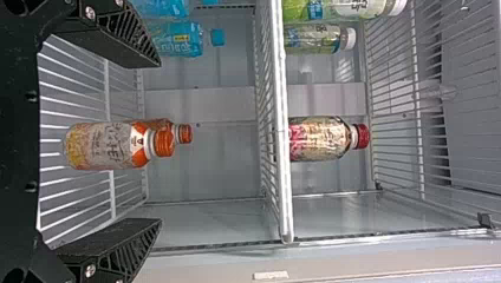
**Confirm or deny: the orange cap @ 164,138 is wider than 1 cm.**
yes

